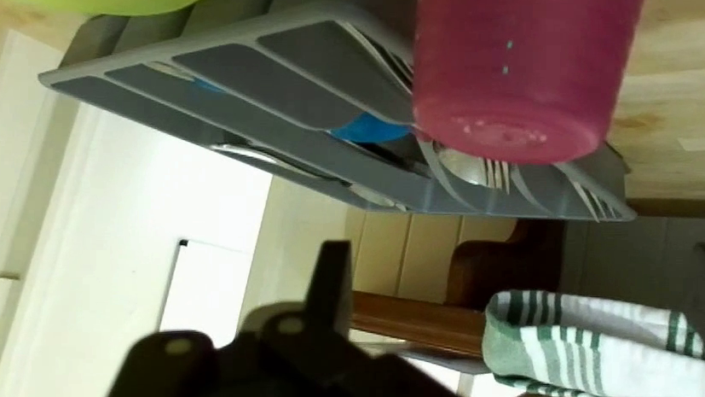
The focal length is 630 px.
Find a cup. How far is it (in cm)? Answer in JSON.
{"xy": [533, 10], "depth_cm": 15.4}
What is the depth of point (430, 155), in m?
0.445
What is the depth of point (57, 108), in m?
1.599
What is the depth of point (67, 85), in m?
0.374
